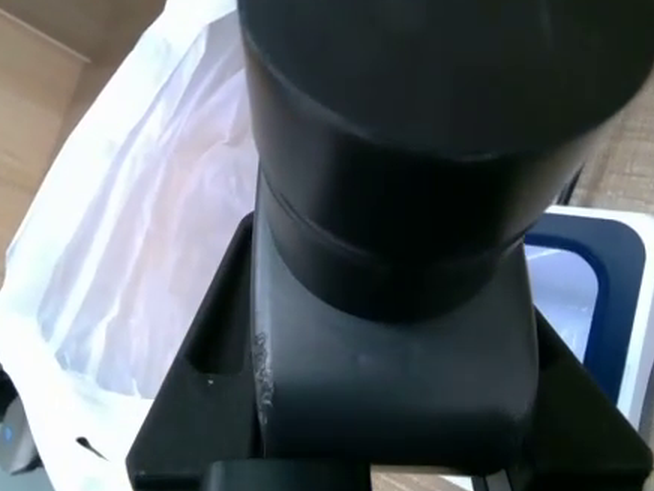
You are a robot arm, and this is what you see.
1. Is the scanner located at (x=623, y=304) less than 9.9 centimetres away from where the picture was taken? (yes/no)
no
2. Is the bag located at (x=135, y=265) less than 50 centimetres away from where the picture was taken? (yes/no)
yes
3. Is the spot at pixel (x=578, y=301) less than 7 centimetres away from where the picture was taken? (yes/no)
no
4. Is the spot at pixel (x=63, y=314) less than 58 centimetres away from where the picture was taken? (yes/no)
yes
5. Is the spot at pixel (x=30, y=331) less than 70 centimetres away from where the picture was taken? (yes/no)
yes
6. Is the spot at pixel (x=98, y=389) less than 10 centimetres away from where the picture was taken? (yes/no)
no
